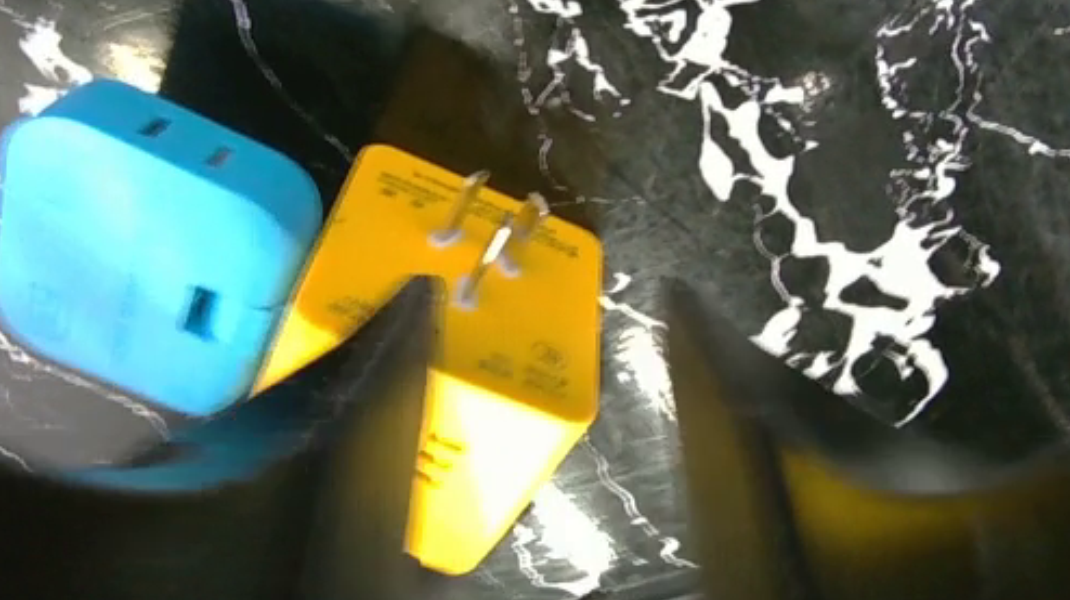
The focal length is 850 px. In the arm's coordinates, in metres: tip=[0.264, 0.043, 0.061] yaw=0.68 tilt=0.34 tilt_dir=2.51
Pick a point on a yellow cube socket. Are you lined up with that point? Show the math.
Yellow cube socket: at (516, 371)
Spot straight below the gripper: (569, 154)
Offset right in the image ≈ -0.007 m
Offset up in the image ≈ -0.018 m
Image right, in the arm's axes = (cos(yaw), sin(yaw)) = (cos(0.68), sin(0.68)) = (0.778, 0.629)
Image up, in the arm's axes = (-sin(yaw), cos(yaw)) = (-0.629, 0.778)
Move = offset right × image right + offset up × image up = -0.007 × (0.778, 0.629) + (-0.018) × (-0.629, 0.778) = (0.006, -0.018) m
Target = tip + move = (0.264, 0.043) + (0.006, -0.018) = (0.270, 0.025) m
Length of the move = √(0.006² + (-0.018)²) = 0.019 m
Lined up (within 0.02 m)? 0.019 < 0.02, so yes
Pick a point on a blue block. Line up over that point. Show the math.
Blue block: at (154, 232)
Spot straight below the gripper: (569, 154)
Offset right in the image ≈ -0.075 m
Offset up in the image ≈ 0.006 m (measured in the arm's xy plane; from this camera angle, the point appears below the landing spot)
Image right, in the arm's axes = (cos(yaw), sin(yaw)) = (cos(0.68), sin(0.68)) = (0.778, 0.629)
Image up, in the arm's axes = (-sin(yaw), cos(yaw)) = (-0.629, 0.778)
Move = offset right × image right + offset up × image up = -0.075 × (0.778, 0.629) + 0.006 × (-0.629, 0.778) = (-0.062, -0.043) m
Target = tip + move = (0.264, 0.043) + (-0.062, -0.043) = (0.202, 0.000) m
Length of the move = √((-0.062)² + (-0.043)²) = 0.075 m
Lined up before the move (within 0.02 m)? 0.075 ≥ 0.02, so no
